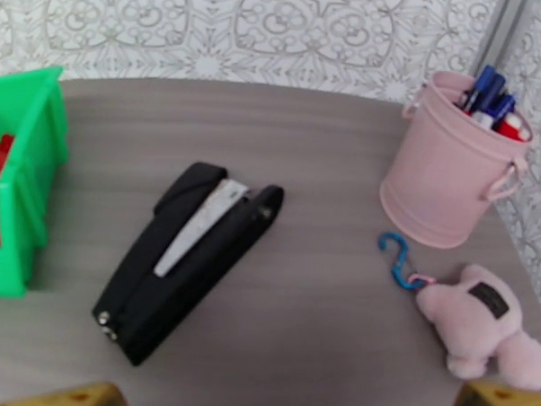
Input: From the middle of the image, which direction, left or right, should a sideways sweep go so that it reaches the border having never met the pink plush keychain?
Output: left
Input: In a left-right flipped copy of this picture, which side would the pink plush keychain be on relative to the black stapler, right or left?
Output: left
Input: Which way does the black stapler travel if it's shoved inward, toward the photo's middle, right or left?
Output: right
